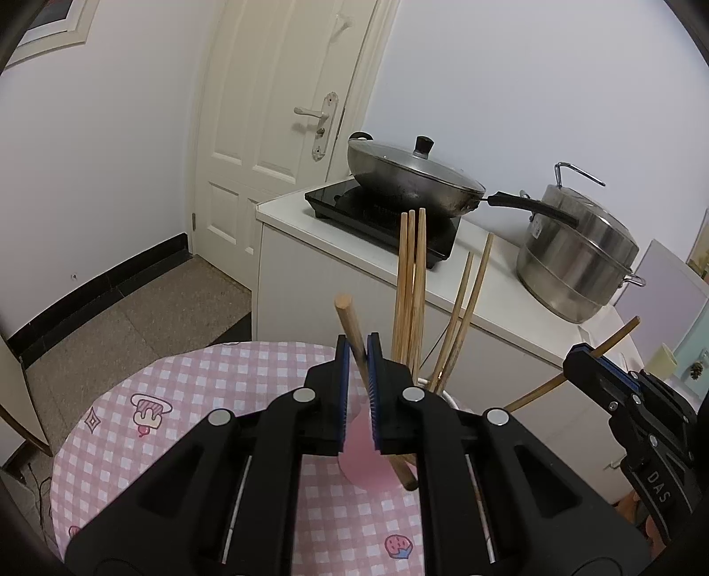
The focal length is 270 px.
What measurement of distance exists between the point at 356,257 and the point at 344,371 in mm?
349

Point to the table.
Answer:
(186, 426)

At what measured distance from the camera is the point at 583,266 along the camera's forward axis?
39.6cm

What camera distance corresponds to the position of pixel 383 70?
692 mm

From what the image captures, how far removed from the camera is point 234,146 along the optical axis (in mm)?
1057

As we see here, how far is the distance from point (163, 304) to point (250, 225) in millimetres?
617

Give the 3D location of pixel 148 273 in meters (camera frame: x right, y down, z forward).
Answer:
(-1.194, 0.003, 1.241)

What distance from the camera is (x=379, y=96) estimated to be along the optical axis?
73.9 centimetres

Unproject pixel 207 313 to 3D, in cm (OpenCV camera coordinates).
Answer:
(-72.6, 19.7, 118.9)

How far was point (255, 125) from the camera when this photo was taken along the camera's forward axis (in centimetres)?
96.9

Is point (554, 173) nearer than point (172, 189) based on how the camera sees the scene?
Yes

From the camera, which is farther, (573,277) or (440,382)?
(573,277)

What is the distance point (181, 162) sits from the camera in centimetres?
119.7

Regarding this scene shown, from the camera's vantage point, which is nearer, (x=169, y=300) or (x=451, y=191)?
(x=451, y=191)

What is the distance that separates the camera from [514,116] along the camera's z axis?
59.9 centimetres

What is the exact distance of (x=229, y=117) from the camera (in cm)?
100.1

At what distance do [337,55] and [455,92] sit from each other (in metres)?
0.420

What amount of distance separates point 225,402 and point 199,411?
3.2 cm
